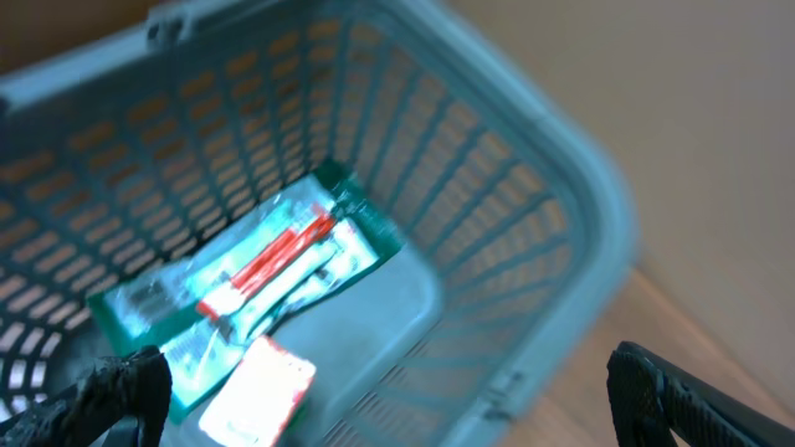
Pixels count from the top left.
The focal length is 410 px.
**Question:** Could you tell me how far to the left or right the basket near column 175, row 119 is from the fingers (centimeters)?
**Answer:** Left 15.6 centimeters.

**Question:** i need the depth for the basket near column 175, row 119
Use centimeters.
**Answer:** 28.1 centimeters.

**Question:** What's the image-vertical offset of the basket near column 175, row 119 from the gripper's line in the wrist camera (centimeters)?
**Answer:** Up 1.5 centimeters.

